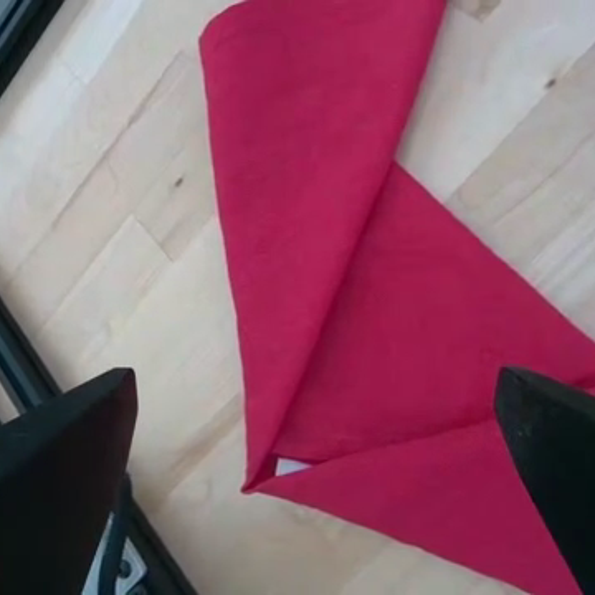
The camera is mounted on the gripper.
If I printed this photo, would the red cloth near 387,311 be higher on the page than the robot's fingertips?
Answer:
yes
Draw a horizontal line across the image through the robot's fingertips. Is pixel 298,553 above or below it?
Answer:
below
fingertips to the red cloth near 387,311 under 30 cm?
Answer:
yes
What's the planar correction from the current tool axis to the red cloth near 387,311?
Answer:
4.4 cm right and 3.5 cm down
